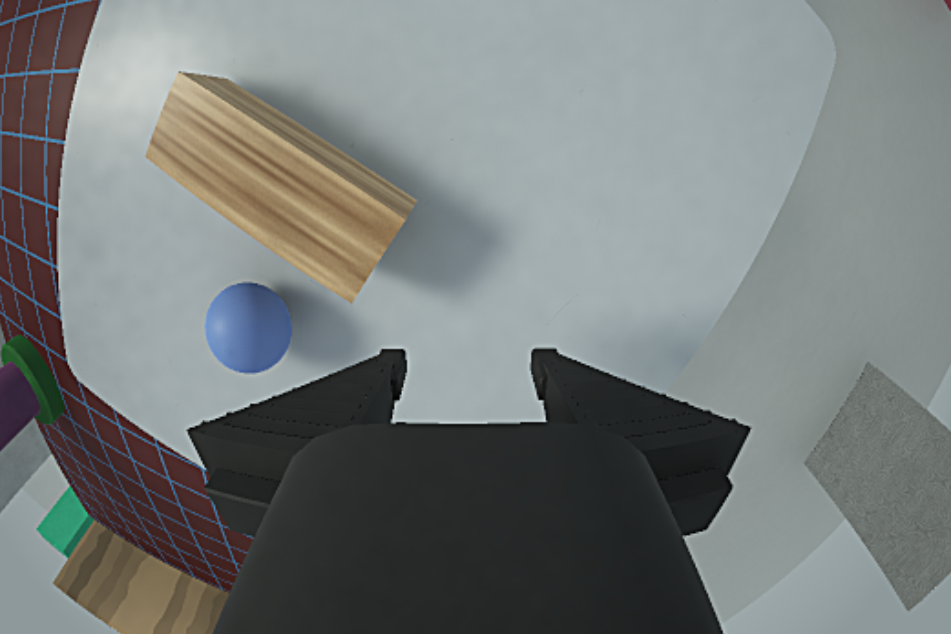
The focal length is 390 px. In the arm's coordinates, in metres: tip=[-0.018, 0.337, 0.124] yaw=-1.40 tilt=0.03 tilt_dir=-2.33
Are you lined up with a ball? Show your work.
Ball: pixel (249, 327)
Spot straight below the gripper: (465, 273)
Offset right in the image ≈ -0.084 m
Offset up in the image ≈ -0.008 m
Image right, in the arm's axes = (cos(yaw), sin(yaw)) = (cos(-1.40), sin(-1.40)) = (0.170, -0.985)
Image up, in the arm's axes = (-sin(yaw), cos(yaw)) = (0.985, 0.170)
Move = offset right × image right + offset up × image up = -0.084 × (0.170, -0.985) + (-0.008) × (0.985, 0.170) = (-0.022, 0.081) m
Goal = tip + move = (-0.018, 0.337) + (-0.022, 0.081) = (-0.040, 0.418) m
Distance to move = √((-0.022)² + 0.081²) = 0.084 m
Lined up (within 0.02 m)? 0.084 ≥ 0.02, so no
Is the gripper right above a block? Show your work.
Block: pixel (278, 181)
Spot straight below the gripper: (465, 273)
Offset right in the image ≈ -0.061 m
Offset up in the image ≈ 0.046 m
Image right, in the arm's axes = (cos(yaw), sin(yaw)) = (cos(-1.40), sin(-1.40)) = (0.170, -0.985)
Image up, in the arm's axes = (-sin(yaw), cos(yaw)) = (0.985, 0.170)
Move = offset right × image right + offset up × image up = -0.061 × (0.170, -0.985) + 0.046 × (0.985, 0.170) = (0.035, 0.068) m
Goal = tip + move = (-0.018, 0.337) + (0.035, 0.068) = (0.017, 0.405) m
Distance to move = √(0.035² + 0.068²) = 0.076 m
Lined up (within 0.02 m)? 0.076 ≥ 0.02, so no
